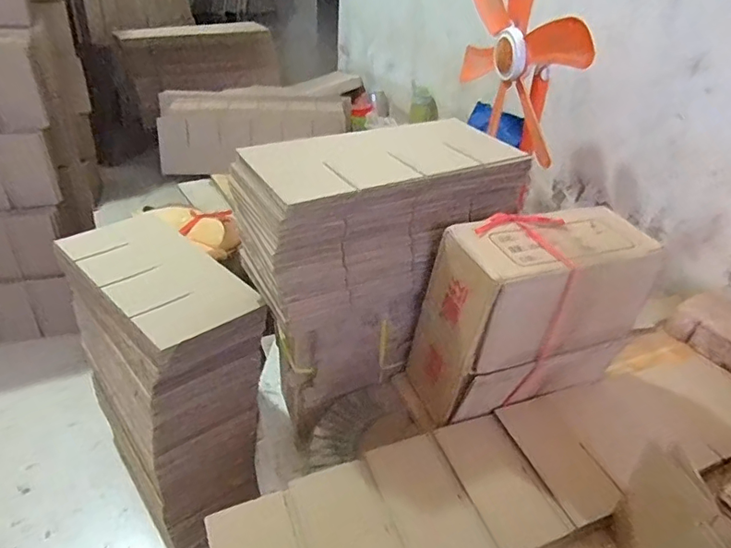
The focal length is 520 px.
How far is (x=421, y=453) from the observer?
646 millimetres

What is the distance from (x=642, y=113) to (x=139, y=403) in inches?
46.96

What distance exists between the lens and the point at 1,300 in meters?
1.220

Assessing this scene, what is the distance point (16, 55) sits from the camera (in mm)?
1044

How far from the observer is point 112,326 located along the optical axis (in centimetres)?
76.0

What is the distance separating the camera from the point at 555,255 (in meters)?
0.609

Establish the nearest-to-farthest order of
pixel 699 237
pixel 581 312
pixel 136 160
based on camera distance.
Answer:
pixel 581 312
pixel 699 237
pixel 136 160

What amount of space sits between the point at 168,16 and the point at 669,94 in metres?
1.924

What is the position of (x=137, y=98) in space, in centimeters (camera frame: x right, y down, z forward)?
(-84.8, -65.5, 192.4)

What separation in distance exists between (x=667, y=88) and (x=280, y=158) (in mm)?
923

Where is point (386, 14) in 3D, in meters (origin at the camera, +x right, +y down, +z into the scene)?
(0.076, -0.954, 1.895)

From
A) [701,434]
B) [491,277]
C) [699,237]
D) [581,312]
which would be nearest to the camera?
[491,277]

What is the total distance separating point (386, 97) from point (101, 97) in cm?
103.8

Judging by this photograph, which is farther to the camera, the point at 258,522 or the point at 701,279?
the point at 701,279

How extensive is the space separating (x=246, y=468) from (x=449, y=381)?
1.306 feet

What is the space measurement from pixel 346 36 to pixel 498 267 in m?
1.839

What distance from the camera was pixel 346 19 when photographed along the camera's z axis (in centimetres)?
209.0

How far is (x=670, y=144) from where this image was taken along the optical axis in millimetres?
1096

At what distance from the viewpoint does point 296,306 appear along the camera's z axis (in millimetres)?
620

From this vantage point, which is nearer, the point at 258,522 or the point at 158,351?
the point at 258,522

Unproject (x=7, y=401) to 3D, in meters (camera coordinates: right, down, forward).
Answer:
(-0.778, 0.278, 1.123)

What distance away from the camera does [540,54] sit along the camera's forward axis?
0.977 m
